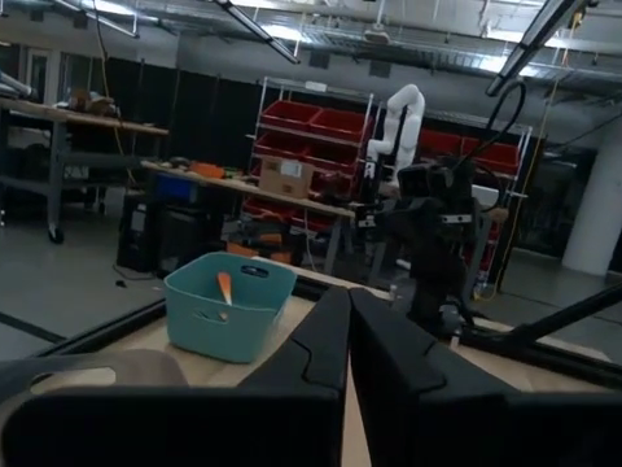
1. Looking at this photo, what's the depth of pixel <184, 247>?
290 centimeters
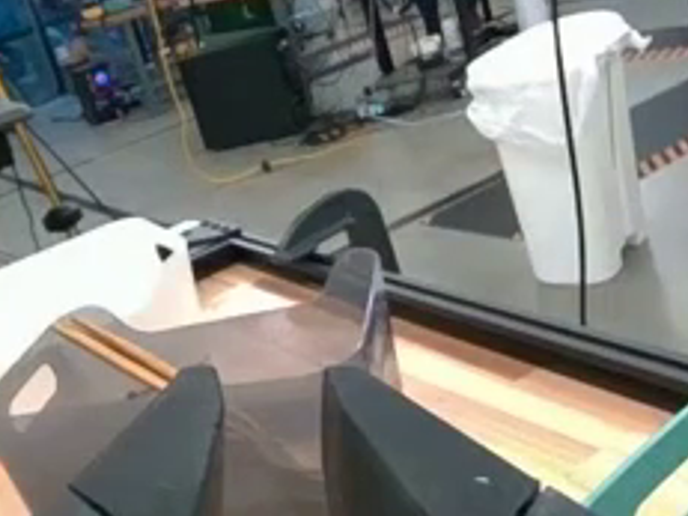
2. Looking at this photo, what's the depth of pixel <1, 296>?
68 centimeters
